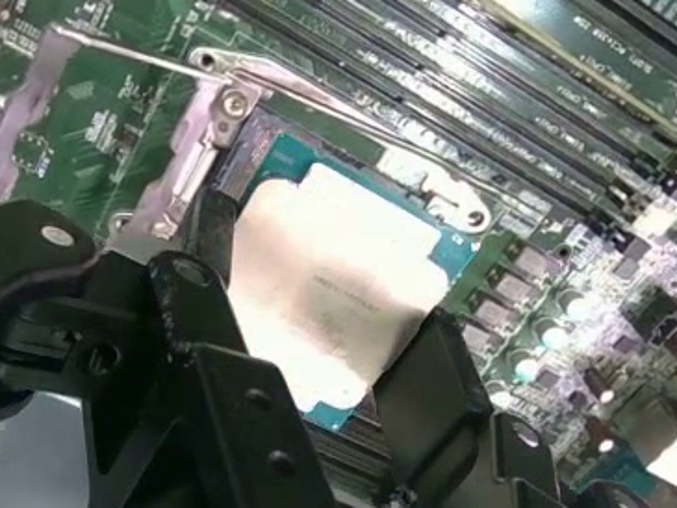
<question>camera to the surface at (125,301) longer than camera to the surface at (566,28)? (yes/no)</question>
<answer>no</answer>
<question>From where this photo was taken, how far away is the surface at (640,147)?</question>
<answer>approximately 0.230 m</answer>
<question>How far apart, point to point, are the surface at (562,23) and the surface at (247,60)?</question>
<answer>approximately 0.088 m</answer>
<question>Estimate how far from the lens the surface at (562,23) is.</question>
<answer>approximately 0.215 m</answer>
